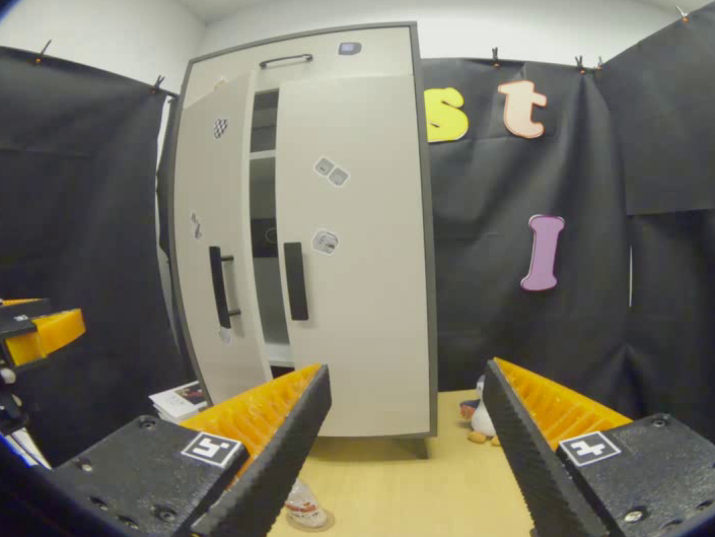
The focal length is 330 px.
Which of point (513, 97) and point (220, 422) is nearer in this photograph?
point (220, 422)

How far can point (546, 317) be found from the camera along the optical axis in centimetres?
103.5

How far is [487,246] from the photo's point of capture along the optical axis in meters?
1.05

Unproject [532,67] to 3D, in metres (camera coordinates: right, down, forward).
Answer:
(0.658, -0.878, 0.889)

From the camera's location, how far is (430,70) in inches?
38.36

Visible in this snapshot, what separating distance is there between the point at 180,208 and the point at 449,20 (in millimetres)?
1342

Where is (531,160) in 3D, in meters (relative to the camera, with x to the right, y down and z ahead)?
(0.611, -0.425, 0.969)

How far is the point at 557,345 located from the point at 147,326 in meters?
1.57

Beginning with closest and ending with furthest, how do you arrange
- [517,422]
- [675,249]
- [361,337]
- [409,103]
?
[517,422], [409,103], [361,337], [675,249]

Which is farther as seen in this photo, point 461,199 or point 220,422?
point 461,199

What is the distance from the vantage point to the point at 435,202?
3.487 feet

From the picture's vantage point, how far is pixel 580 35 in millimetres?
819

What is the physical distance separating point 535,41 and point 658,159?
77.0cm

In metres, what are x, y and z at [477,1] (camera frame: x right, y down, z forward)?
(0.508, -1.409, 0.933)

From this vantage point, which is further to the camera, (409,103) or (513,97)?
(513,97)

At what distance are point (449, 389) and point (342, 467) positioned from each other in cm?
58.7

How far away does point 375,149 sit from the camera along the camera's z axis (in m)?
0.52

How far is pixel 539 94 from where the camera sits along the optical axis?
2.978 ft

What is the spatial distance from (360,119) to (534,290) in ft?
2.96

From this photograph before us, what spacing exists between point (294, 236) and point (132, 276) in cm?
86.3

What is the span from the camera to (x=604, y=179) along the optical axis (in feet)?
2.92

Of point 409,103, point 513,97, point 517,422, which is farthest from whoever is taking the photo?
point 513,97

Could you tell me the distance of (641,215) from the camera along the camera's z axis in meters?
0.82
